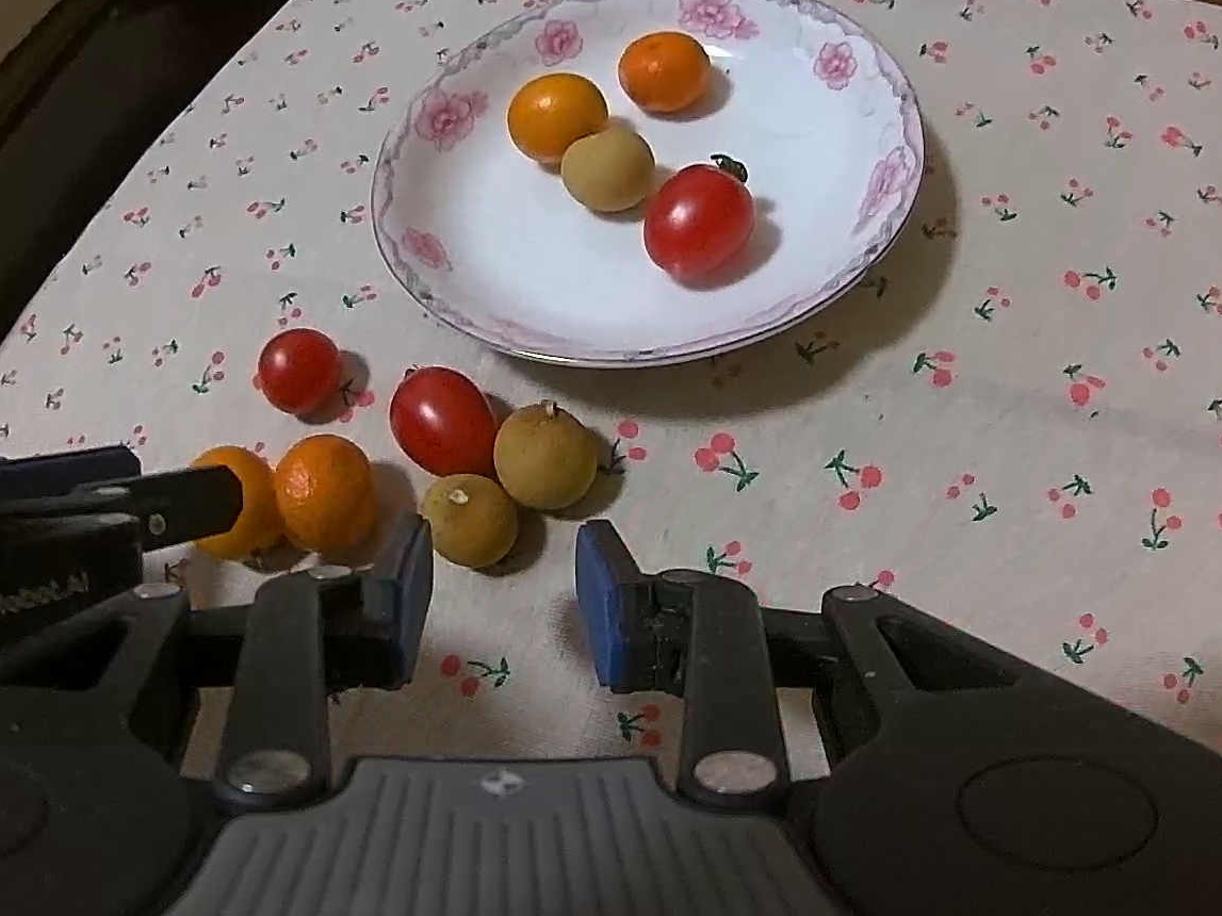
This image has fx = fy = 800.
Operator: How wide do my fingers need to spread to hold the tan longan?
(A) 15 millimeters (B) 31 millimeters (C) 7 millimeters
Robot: (B) 31 millimeters
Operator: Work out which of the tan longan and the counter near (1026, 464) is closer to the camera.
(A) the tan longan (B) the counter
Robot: (B) the counter
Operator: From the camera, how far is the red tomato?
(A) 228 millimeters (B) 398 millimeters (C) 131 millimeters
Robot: (A) 228 millimeters
